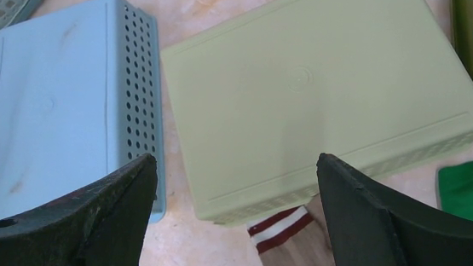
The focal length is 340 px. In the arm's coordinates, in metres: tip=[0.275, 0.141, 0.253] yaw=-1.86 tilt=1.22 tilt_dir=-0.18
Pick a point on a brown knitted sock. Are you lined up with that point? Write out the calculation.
Brown knitted sock: pixel (291, 241)
Where the gripper would land if it went straight down: (292, 194)
Gap right in the picture ≈ -0.013 m
Gap up in the picture ≈ -0.043 m
Picture right, in the arm's axes = (cos(yaw), sin(yaw)) = (cos(-1.86), sin(-1.86)) = (-0.285, -0.958)
Picture up, in the arm's axes = (-sin(yaw), cos(yaw)) = (0.958, -0.285)
Move = gap right * picture right + gap up * picture up = -0.013 * (-0.285, -0.958) + (-0.043) * (0.958, -0.285) = (-0.037, 0.025) m
Target = tip + move = (0.275, 0.141) + (-0.037, 0.025) = (0.238, 0.166) m
Length of the move = sqrt((-0.037)^2 + 0.025^2) = 0.045 m
Lined up (within 0.02 m)? 0.045 >= 0.02, so no
